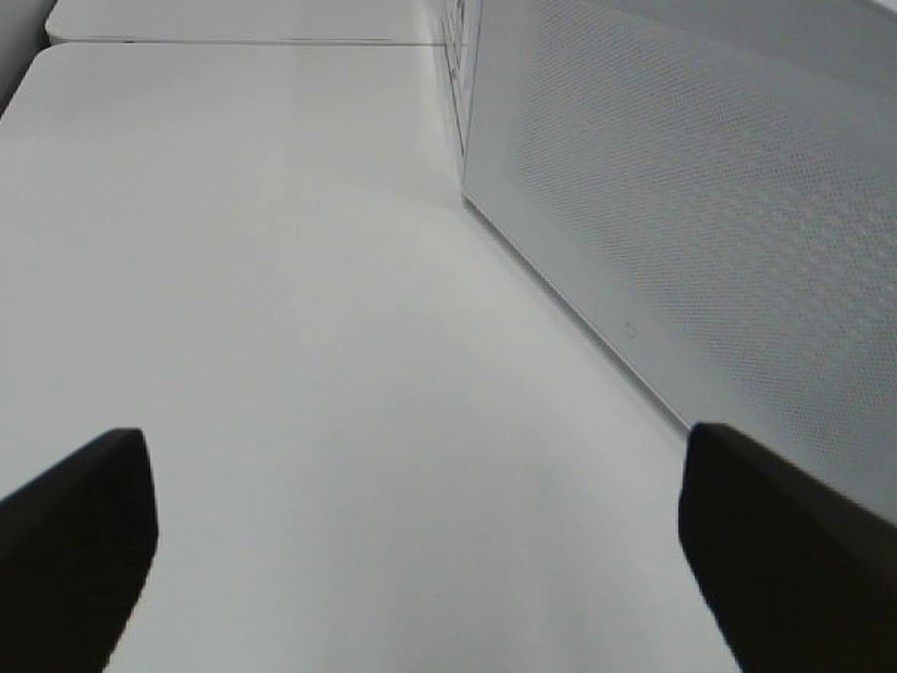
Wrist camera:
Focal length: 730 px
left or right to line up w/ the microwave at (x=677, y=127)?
right
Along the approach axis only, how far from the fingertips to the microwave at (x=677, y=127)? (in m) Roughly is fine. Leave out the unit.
0.24
